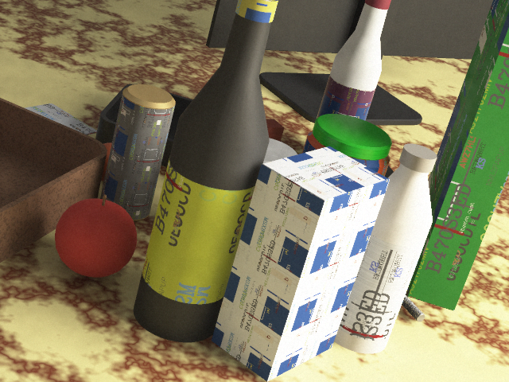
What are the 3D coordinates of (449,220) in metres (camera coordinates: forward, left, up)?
(1.005, -0.194, -0.029)

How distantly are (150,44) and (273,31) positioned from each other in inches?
9.53

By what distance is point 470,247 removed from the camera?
3.322ft

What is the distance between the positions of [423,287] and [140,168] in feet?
1.027

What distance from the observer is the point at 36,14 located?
5.066 ft

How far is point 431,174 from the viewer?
1174 mm

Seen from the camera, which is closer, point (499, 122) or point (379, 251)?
point (379, 251)

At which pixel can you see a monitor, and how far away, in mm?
[334, 27], 1456 mm

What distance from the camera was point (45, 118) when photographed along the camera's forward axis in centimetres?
107.3

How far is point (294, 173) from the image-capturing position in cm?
81.0

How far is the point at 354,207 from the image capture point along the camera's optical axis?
0.822 metres

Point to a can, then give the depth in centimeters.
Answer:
[137, 148], 99.7 centimeters

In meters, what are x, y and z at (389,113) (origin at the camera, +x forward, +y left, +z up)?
(1.518, -0.202, 0.116)

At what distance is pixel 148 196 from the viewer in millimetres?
1032

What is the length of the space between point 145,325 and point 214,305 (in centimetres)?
6.2

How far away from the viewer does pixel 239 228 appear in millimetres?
842

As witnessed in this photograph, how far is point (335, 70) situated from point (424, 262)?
0.320m

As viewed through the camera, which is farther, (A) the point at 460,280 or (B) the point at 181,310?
(A) the point at 460,280

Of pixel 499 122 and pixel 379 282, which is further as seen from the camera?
pixel 499 122
